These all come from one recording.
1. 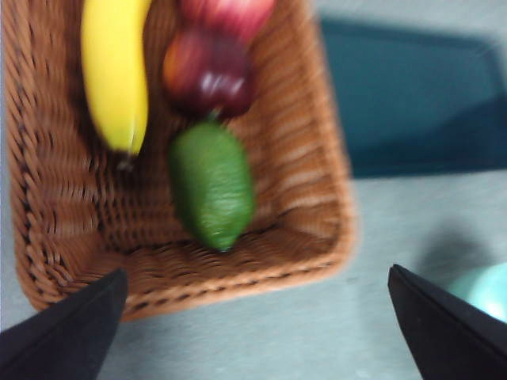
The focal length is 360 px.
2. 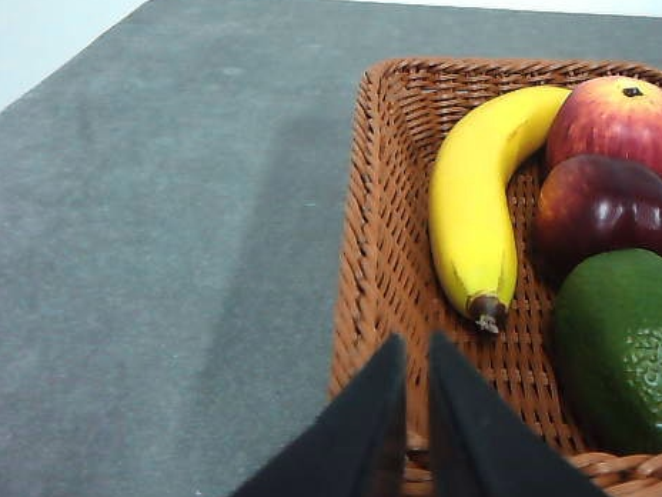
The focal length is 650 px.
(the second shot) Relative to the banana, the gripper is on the left.
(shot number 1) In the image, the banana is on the left.
